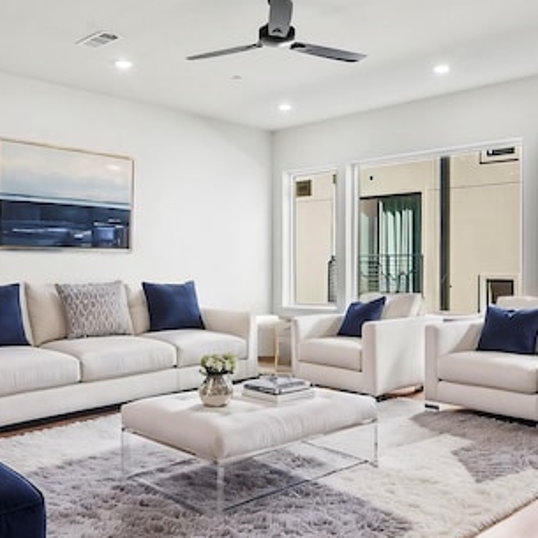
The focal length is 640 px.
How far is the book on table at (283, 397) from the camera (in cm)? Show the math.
Opposite edges: (241, 396), (315, 394)
True size ≈ 38.4 cm
Size in the image = √((315 − 241)² + (396 − 394)²) = 74 px
Depth = focal length × true size / size in the image = 640 × 38.4 / 74 = 332.1 cm
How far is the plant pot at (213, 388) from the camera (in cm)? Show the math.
Opposite edges: (198, 390), (233, 390)
True size ≈ 17.6 cm
Size in the image = 233 − 198 = 35 px
Depth = focal length × true size / size in the image = 640 × 17.6 / 35 = 321.8 cm
